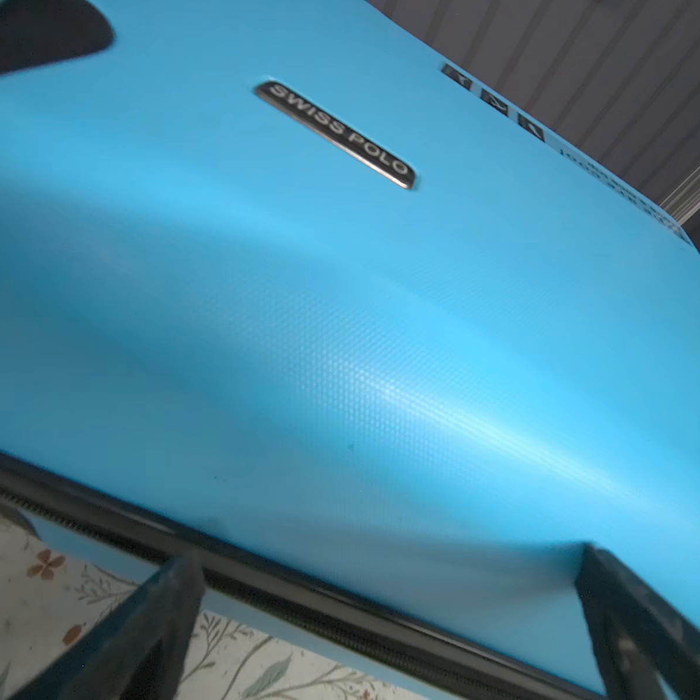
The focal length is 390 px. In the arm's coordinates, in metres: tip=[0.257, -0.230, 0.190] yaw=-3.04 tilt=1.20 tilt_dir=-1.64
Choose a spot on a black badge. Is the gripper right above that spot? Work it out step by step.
Black badge: pixel (273, 91)
Spot straight below the gripper: (385, 577)
Offset right in the picture ≈ -0.055 m
Offset up in the picture ≈ 0.112 m
Picture right, in the arm's axes = (cos(yaw), sin(yaw)) = (cos(-3.04), sin(-3.04)) = (-0.995, -0.101)
Picture up, in the arm's axes = (-sin(yaw), cos(yaw)) = (0.101, -0.995)
Move = offset right × picture right + offset up × picture up = -0.055 × (-0.995, -0.101) + 0.112 × (0.101, -0.995) = (0.066, -0.106) m
Target = tip + move = (0.257, -0.230) + (0.066, -0.106) = (0.323, -0.336) m
Length of the move = √(0.066² + (-0.106)²) = 0.125 m
Lined up (within 0.02 m)? 0.125 ≥ 0.02, so no
